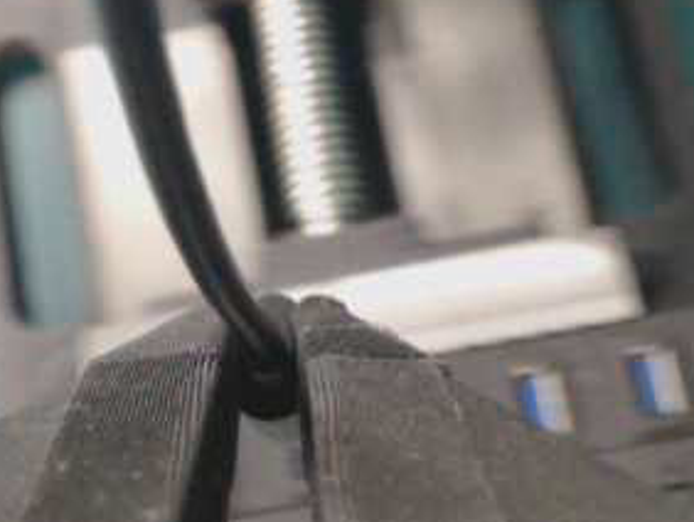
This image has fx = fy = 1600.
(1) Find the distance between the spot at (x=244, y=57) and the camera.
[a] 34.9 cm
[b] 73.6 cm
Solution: [a] 34.9 cm
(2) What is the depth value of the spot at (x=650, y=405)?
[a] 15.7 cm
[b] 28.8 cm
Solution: [b] 28.8 cm
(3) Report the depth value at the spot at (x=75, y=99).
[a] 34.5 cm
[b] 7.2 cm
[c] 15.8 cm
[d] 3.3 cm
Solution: [a] 34.5 cm
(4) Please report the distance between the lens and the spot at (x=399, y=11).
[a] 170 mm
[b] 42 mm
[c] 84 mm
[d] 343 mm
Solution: [d] 343 mm
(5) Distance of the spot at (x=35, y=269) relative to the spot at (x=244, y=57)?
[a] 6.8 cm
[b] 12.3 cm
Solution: [a] 6.8 cm
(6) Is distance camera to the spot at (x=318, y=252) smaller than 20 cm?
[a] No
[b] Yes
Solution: [a] No
